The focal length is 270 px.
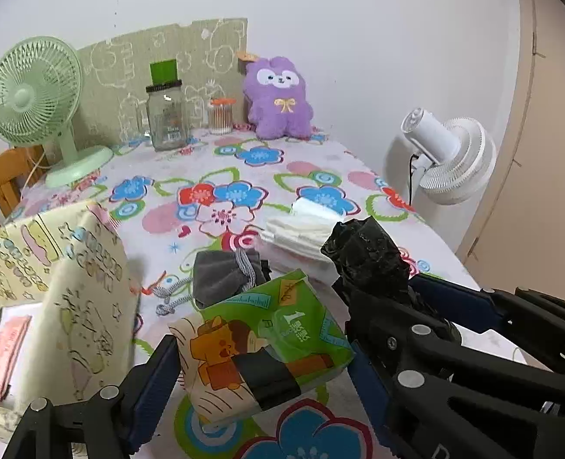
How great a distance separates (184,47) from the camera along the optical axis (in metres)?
0.483

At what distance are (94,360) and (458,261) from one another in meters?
0.347

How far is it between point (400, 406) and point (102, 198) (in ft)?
1.431

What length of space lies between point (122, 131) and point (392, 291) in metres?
0.682

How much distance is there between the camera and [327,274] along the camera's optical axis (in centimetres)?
20.5

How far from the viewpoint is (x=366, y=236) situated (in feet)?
0.386

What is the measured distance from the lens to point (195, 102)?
1.882ft

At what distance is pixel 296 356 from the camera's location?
0.331 ft

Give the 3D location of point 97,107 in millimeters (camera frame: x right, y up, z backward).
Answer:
(-436, 321, -489)

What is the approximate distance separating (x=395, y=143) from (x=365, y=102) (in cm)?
18.4

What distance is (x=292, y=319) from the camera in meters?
0.114

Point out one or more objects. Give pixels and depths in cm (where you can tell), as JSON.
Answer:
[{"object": "pink packet", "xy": [1, 356]}, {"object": "purple plush toy", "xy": [280, 95], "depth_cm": 50.4}, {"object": "cotton-swab pot", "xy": [223, 115], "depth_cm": 53.7}, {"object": "green desk fan", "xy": [34, 100]}, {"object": "glass jar", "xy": [167, 112]}, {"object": "grey drawstring pouch", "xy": [226, 278], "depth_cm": 18.4}]

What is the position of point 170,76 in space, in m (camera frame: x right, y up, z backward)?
(-0.203, 0.300, -0.416)

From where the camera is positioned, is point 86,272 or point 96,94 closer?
point 86,272

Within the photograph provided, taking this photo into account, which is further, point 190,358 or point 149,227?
point 149,227

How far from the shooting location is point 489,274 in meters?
0.987

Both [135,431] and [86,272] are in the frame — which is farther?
[86,272]

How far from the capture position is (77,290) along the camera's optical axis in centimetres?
10.5
